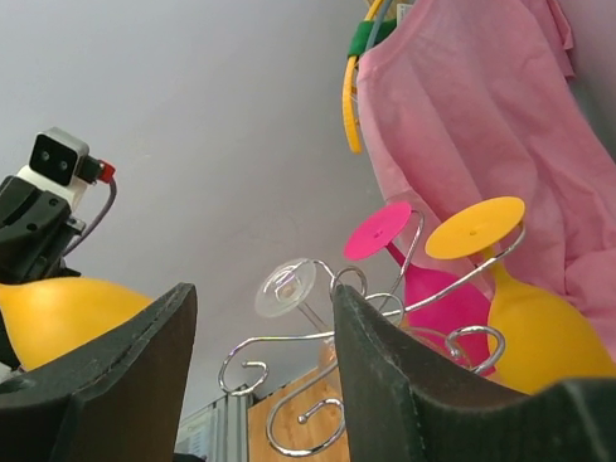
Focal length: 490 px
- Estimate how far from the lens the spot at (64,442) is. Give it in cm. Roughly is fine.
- 6 cm
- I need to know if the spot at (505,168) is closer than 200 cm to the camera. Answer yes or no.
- yes
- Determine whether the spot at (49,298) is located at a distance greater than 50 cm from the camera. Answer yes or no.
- no
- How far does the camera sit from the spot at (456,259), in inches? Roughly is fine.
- 14 in
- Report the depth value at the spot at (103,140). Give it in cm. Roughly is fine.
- 76 cm
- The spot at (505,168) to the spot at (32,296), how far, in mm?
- 568 mm
